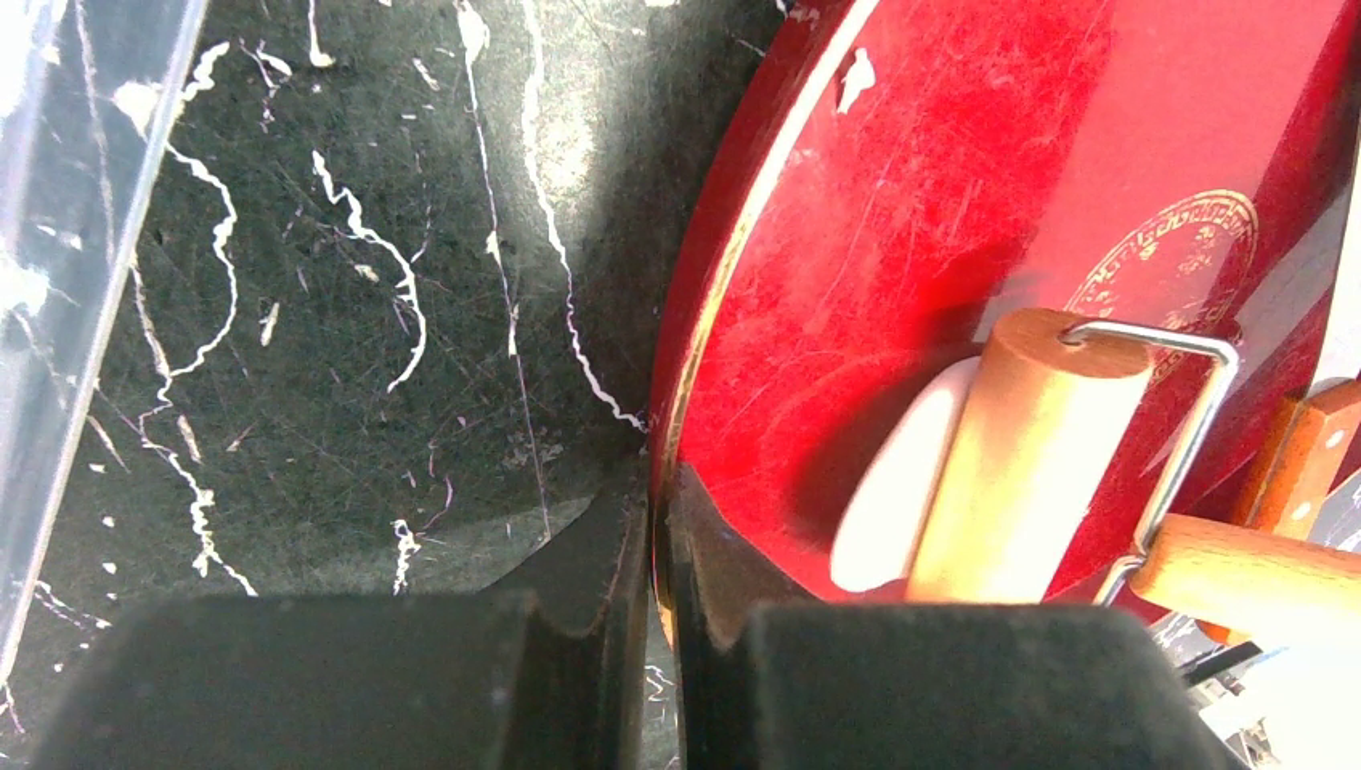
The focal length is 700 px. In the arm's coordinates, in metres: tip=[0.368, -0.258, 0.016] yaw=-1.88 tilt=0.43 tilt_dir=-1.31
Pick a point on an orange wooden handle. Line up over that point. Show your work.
Orange wooden handle: at (1254, 581)
Going straight down, the gripper lands at: (655, 470)
Error right in the image ~ 0.117 m
Error up in the image ~ -0.018 m
Image right, in the arm's axes = (cos(yaw), sin(yaw)) = (cos(-1.88), sin(-1.88)) = (-0.304, -0.953)
Image up, in the arm's axes = (-sin(yaw), cos(yaw)) = (0.953, -0.304)
Move = error right * image right + error up * image up = 0.117 * (-0.304, -0.953) + (-0.018) * (0.953, -0.304) = (-0.053, -0.106) m
New position = tip + move = (0.368, -0.258) + (-0.053, -0.106) = (0.315, -0.364) m
Length of the move = sqrt((-0.053)**2 + (-0.106)**2) = 0.119 m
Already lined up (within 0.02 m)? 0.119 >= 0.02, so no
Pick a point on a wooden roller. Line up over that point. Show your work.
Wooden roller: at (1056, 392)
Going straight down, the gripper lands at: (655, 470)
Error right in the image ~ 0.072 m
Error up in the image ~ 0.024 m
Image right, in the arm's axes = (cos(yaw), sin(yaw)) = (cos(-1.88), sin(-1.88)) = (-0.304, -0.953)
Image up, in the arm's axes = (-sin(yaw), cos(yaw)) = (0.953, -0.304)
Move = error right * image right + error up * image up = 0.072 * (-0.304, -0.953) + 0.024 * (0.953, -0.304) = (0.001, -0.076) m
New position = tip + move = (0.368, -0.258) + (0.001, -0.076) = (0.369, -0.334) m
Length of the move = sqrt(0.001**2 + (-0.076)**2) = 0.076 m
Already lined up (within 0.02 m)? 0.076 >= 0.02, so no
